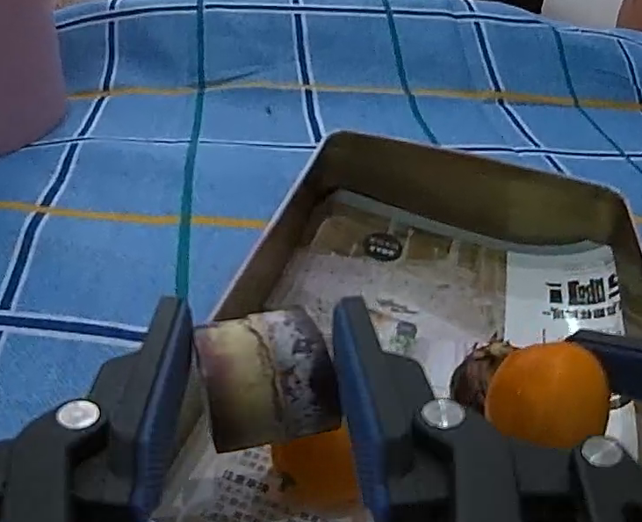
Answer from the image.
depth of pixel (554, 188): 9 in.
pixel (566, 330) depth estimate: 8 in.
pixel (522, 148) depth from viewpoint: 14 in.
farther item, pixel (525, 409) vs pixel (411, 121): Pixel (411, 121).
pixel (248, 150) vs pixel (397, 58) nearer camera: Pixel (248, 150).
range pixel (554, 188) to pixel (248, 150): 7 in.
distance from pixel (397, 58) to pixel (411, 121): 3 in.
